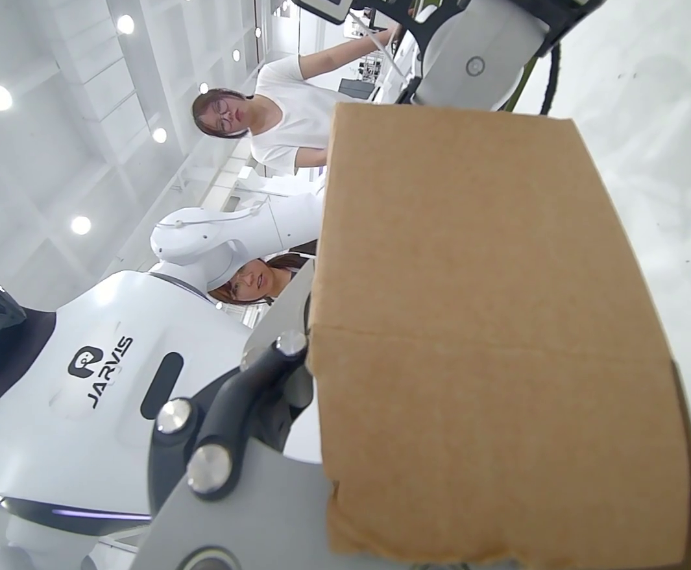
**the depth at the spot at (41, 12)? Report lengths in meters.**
Roughly 2.718 meters.

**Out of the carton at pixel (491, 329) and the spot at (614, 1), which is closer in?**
The carton at pixel (491, 329) sits closer.

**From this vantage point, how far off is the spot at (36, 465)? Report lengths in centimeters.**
About 27.1 centimeters from the camera.

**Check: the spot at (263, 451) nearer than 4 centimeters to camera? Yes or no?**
No

